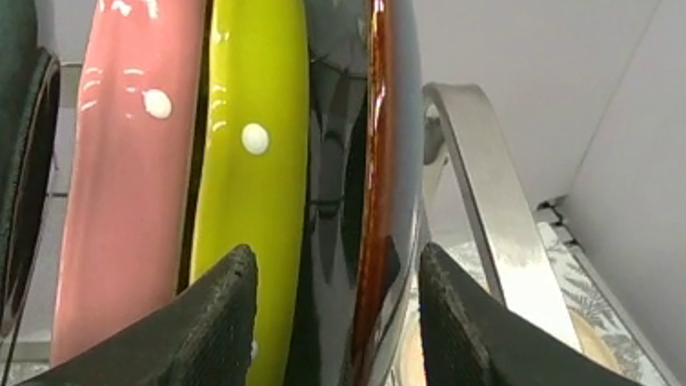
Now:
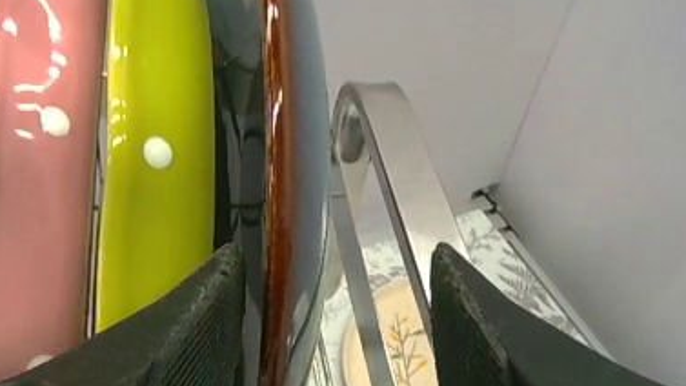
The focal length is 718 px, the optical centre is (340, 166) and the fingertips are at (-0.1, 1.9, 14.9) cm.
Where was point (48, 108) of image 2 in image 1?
[151, 90]
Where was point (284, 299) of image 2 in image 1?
[376, 288]
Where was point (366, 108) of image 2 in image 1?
[448, 109]
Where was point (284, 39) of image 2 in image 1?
[389, 31]
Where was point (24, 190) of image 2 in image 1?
[127, 168]
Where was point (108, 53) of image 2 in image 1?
[209, 40]
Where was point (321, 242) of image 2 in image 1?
[412, 236]
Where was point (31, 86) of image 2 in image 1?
[136, 69]
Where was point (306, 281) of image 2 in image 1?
[395, 274]
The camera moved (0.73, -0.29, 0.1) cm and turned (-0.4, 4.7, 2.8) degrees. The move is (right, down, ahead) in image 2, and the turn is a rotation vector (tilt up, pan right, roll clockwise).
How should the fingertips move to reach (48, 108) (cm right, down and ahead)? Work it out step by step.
Match in image 1: (151, 90)
Lens distortion: small
With the camera's turn undone = (151, 90) rotated by (0.4, -4.7, -2.8) degrees = (83, 94)
Shift in x = 83 − 48 = 35 px
Pixels from centre = 83 − 340 = -257 px
Depth = (focal length × move right − pixels from centre × move ahead) / shift = (718 × 0.73 − (-257) × 0.1) / 35 = (524.14 − (-25.7)) / 35 = 549.84 / 35 = 15.7 cm
Right of the camera = (x − centre x) × depth / focal length = (48 − 340) × 15.7 / 718 = -6.4 cm
Down from the camera = (y − centre y) × depth / focal length = (108 − 166) × 15.7 / 718 = -1.3 cm
From the fingertips = (right, down, depth) − fingertips = (-6.4, -1.3, 15.7) − (-0.1, 1.9, 14.9) = (-6.3, -3.2, 0.8) cm
Between the fingers? no
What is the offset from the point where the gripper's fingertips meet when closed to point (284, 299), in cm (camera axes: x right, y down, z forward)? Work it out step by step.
Match in image 1: (376, 288)
Lens distortion: small
With the camera's turn undone = (376, 288) rotated by (0.4, -4.7, -2.8) degrees = (323, 282)
Shift in x = 323 − 284 = 39 px
Pixels from centre = 323 − 340 = -17 px
Depth = (focal length × move right − pixels from centre × move ahead) / shift = (718 × 0.73 − (-17) × 0.1) / 39 = (524.14 − (-1.7)) / 39 = 525.84 / 39 = 13.5 cm
Right of the camera = (x − centre x) × depth / focal length = (284 − 340) × 13.5 / 718 = -1.1 cm
Down from the camera = (y − centre y) × depth / focal length = (299 − 166) × 13.5 / 718 = 2.5 cm
From the fingertips = (right, down, depth) − fingertips = (-1.1, 2.5, 13.5) − (-0.1, 1.9, 14.9) = (-1.0, 0.6, -1.4) cm
Between the fingers? yes
